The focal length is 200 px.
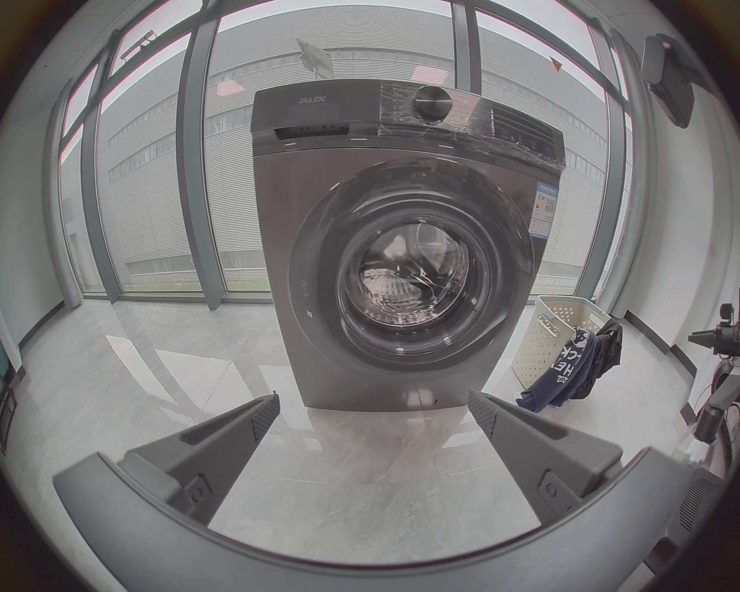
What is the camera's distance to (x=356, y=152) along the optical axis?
27.0 cm

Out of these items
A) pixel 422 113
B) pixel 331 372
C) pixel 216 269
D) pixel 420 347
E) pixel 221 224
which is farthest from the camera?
pixel 216 269

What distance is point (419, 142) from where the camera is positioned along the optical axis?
259mm

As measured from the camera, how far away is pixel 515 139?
0.786 feet

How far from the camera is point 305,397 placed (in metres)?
0.578

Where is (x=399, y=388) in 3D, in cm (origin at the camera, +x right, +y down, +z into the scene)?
(8.5, 26.8, 54.6)

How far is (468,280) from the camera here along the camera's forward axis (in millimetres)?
395

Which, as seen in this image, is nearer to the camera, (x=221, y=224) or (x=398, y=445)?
(x=398, y=445)

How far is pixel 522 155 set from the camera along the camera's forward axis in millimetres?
252

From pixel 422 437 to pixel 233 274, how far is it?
1373 mm

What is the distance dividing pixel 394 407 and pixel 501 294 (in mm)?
476

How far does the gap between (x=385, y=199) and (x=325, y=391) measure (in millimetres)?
526

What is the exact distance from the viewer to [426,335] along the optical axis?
1.560 feet

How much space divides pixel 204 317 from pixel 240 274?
1.188ft

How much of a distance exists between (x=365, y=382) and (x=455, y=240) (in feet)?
1.382

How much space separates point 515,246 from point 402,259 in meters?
0.213

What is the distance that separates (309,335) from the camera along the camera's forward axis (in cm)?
40.5

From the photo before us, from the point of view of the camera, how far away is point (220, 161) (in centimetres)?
83.2

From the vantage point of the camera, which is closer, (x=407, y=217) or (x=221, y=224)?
(x=407, y=217)

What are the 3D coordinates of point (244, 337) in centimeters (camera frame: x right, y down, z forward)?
(-63.9, 21.4, 91.3)

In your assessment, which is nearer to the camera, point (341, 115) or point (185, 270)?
point (341, 115)

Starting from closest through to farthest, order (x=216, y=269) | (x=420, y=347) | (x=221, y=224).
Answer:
(x=420, y=347) → (x=221, y=224) → (x=216, y=269)

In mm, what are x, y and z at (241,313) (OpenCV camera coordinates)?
(-786, 110, 1098)
